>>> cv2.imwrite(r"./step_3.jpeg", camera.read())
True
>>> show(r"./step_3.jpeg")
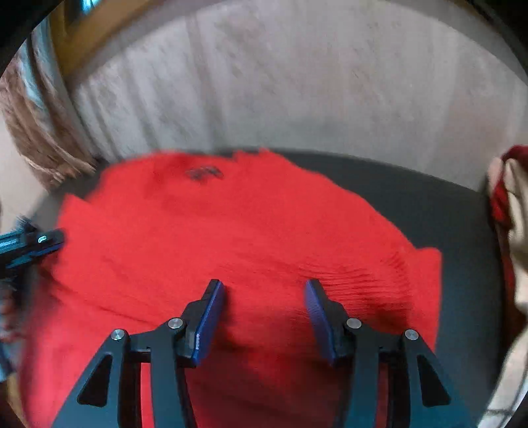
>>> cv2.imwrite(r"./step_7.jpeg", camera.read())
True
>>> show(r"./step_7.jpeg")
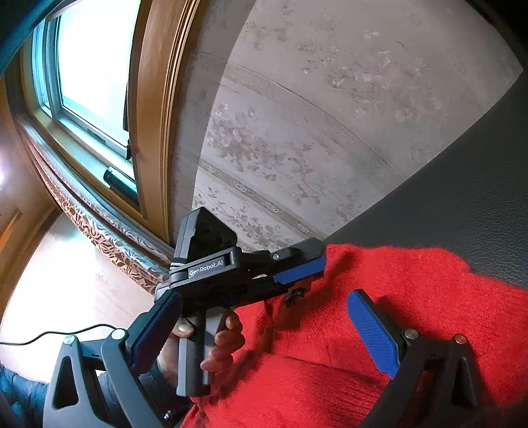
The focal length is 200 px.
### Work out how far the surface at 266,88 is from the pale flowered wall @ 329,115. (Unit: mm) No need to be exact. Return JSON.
{"estimate_mm": 80}

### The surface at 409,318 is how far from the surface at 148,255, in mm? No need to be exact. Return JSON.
{"estimate_mm": 733}

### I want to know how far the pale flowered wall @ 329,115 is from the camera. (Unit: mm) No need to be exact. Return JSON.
{"estimate_mm": 190}

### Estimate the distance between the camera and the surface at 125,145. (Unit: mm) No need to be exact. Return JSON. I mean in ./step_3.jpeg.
{"estimate_mm": 364}

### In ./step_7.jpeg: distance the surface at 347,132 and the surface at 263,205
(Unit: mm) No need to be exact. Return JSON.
{"estimate_mm": 198}

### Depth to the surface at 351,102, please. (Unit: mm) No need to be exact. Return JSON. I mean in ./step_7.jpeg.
{"estimate_mm": 167}

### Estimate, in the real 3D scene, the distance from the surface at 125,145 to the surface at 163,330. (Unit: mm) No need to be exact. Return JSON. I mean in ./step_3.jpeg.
{"estimate_mm": 471}

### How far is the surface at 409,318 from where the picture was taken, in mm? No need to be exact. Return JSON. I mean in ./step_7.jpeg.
{"estimate_mm": 95}

